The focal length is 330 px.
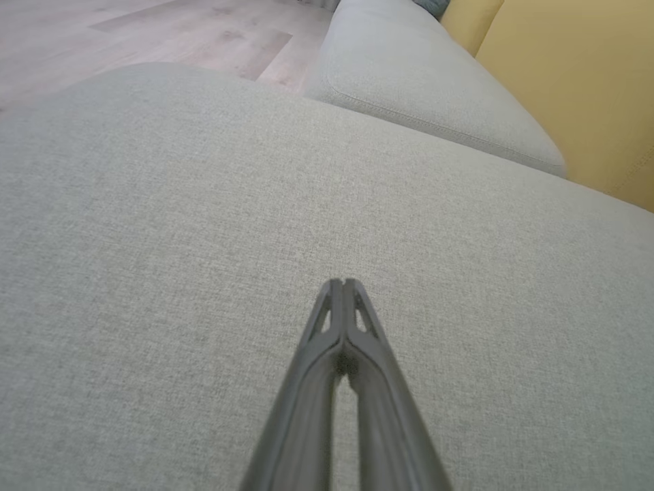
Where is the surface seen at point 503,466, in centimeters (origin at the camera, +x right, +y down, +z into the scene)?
(9.1, 11.4, 16.0)

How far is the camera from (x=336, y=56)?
2.380ft

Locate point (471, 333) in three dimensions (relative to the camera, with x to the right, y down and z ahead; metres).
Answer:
(0.091, 0.055, 0.205)

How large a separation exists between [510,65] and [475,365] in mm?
1265

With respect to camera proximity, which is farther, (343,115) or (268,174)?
(343,115)

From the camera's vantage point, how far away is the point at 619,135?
614 mm

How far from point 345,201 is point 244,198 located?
0.252 feet

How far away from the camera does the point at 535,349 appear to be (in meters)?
0.207

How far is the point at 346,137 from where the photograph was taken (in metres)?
0.355

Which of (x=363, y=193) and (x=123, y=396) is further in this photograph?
(x=363, y=193)

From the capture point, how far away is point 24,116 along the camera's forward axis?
0.901ft

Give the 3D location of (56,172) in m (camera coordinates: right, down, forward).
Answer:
(-0.181, -0.049, 0.225)

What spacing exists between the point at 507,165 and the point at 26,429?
502mm

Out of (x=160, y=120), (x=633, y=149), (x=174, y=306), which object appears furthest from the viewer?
(x=633, y=149)

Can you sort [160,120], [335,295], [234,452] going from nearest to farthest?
[335,295] → [234,452] → [160,120]

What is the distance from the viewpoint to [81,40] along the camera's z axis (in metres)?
1.296

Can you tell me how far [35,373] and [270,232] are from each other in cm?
13.8

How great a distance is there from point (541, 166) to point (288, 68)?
140.9cm

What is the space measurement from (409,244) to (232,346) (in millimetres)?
144

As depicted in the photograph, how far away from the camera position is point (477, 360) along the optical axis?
0.635ft

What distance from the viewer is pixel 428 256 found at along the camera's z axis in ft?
0.795

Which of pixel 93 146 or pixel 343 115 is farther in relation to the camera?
pixel 343 115

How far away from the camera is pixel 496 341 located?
0.673 feet
